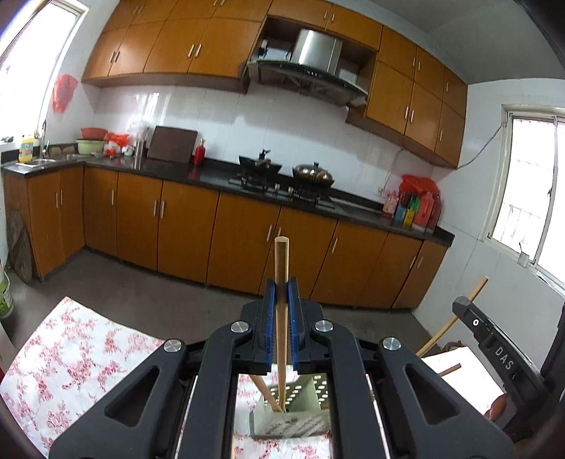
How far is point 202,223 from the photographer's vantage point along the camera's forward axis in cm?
126.9

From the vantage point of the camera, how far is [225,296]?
1445 mm

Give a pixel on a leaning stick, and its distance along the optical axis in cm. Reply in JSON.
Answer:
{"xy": [262, 388], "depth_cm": 12.8}

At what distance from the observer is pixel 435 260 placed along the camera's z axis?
153.6cm

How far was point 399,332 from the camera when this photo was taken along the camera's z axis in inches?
57.11

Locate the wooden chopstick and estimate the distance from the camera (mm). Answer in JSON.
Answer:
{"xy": [281, 317], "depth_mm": 112}

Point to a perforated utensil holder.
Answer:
(300, 411)

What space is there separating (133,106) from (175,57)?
732 millimetres

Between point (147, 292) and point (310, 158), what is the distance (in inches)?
63.09

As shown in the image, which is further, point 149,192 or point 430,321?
point 430,321

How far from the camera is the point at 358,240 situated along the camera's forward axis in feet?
4.589

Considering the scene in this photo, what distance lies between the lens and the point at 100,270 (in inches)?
45.46

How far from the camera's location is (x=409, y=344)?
4.286ft

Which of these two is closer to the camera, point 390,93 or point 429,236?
point 390,93

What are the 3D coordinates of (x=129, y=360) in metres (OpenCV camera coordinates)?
(-0.260, 0.224, 0.252)

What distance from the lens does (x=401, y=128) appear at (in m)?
1.357

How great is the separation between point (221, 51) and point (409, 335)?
2.582 m

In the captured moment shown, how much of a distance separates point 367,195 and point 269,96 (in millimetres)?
1232

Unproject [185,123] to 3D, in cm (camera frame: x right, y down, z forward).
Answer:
(-80.9, -89.2, 154.7)

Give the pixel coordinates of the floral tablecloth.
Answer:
(77, 360)

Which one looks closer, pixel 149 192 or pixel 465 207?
pixel 149 192
